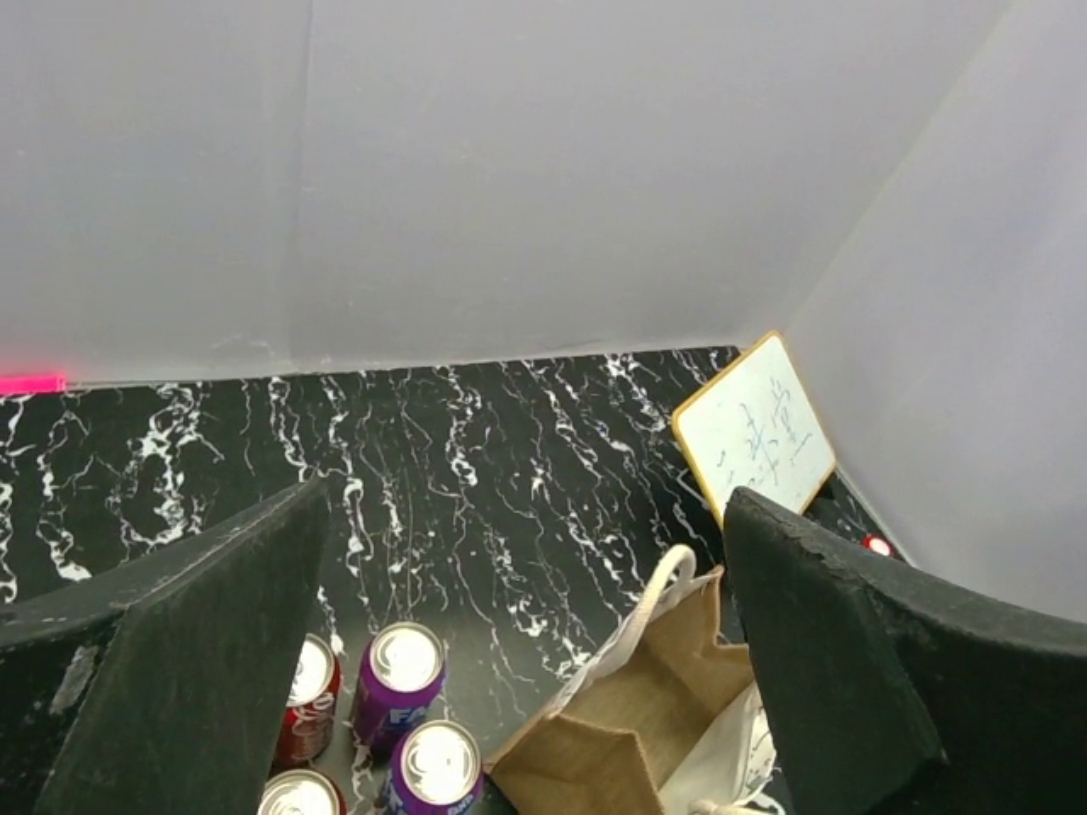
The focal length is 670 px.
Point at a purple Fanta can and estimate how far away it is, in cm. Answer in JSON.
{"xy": [401, 671], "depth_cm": 48.3}
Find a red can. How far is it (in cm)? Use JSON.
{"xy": [315, 688], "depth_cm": 46.0}
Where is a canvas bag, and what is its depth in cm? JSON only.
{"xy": [654, 730], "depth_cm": 61.7}
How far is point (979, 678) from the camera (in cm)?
6.3
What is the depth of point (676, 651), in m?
0.612
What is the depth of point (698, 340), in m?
1.079
